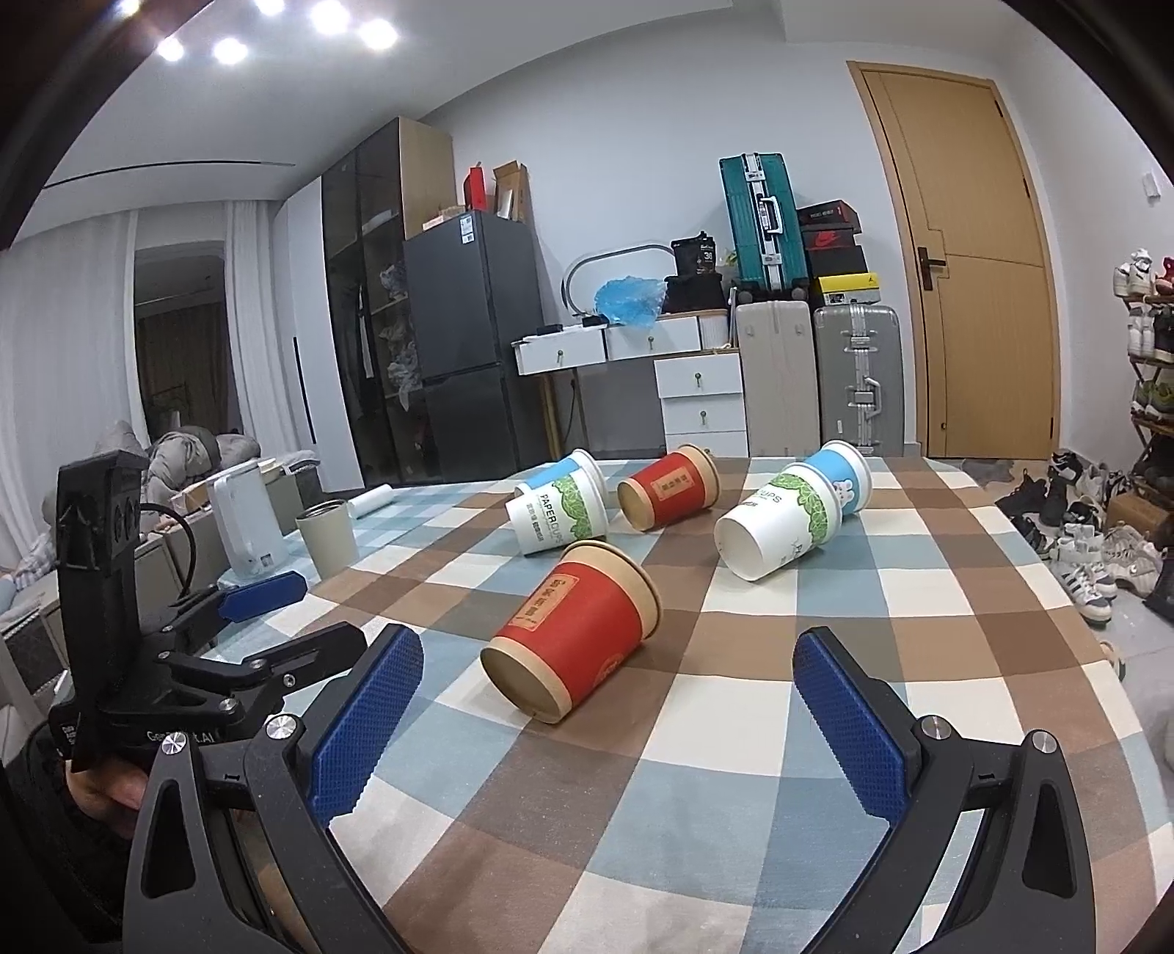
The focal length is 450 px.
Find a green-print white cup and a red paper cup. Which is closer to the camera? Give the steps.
Green-print white cup: pixel (564, 511), depth: about 40.9 cm
Red paper cup: pixel (596, 607), depth: about 22.5 cm
Compare the depths: 22.5 < 40.9
Closer to the camera: red paper cup
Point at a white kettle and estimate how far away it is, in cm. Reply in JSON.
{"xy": [246, 521], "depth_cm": 68.1}
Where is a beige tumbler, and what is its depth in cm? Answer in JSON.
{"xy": [328, 531], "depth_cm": 55.8}
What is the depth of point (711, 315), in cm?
164.4
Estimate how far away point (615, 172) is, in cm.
186.9
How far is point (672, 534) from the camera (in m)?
0.430
